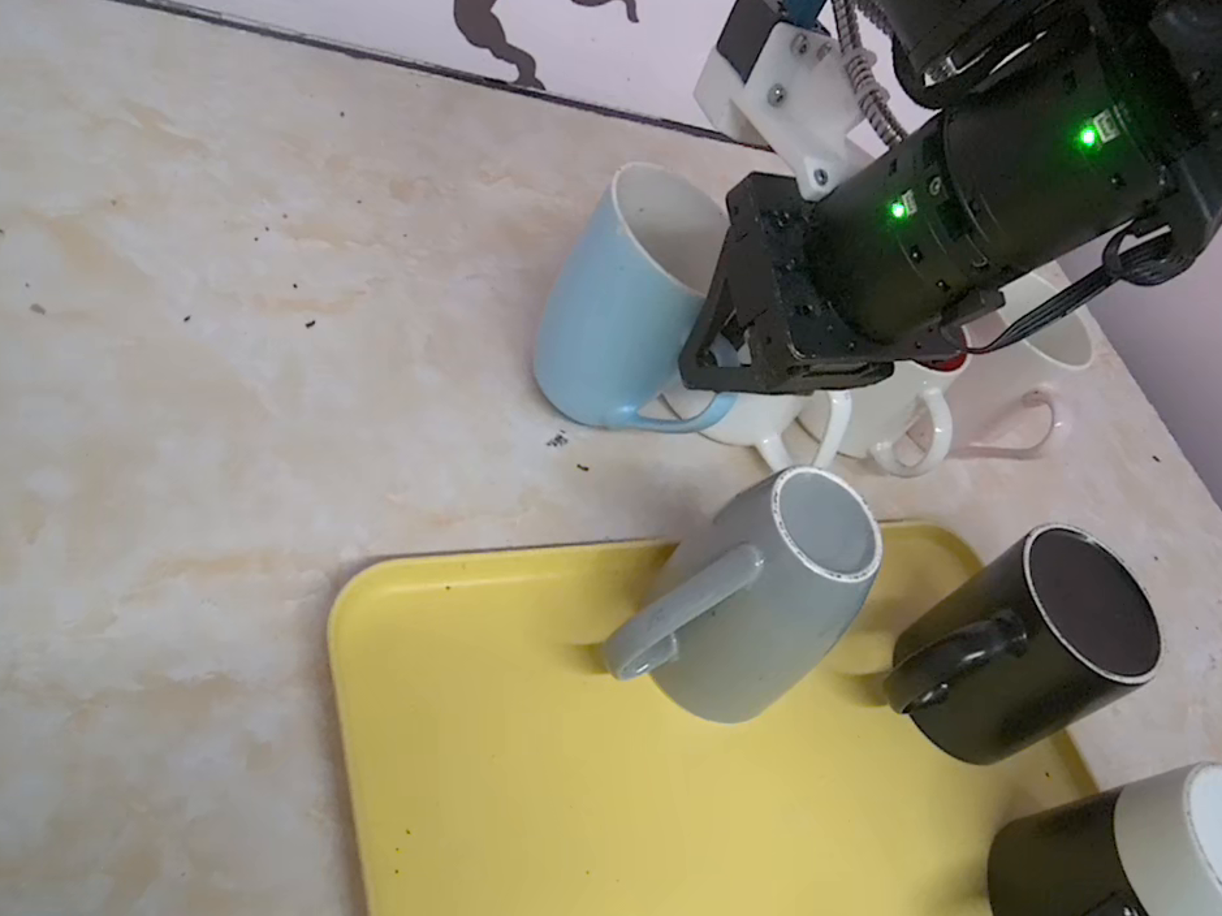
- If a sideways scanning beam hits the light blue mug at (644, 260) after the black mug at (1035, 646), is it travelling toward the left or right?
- left
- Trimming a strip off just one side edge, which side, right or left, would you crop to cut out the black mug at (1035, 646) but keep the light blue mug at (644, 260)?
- right
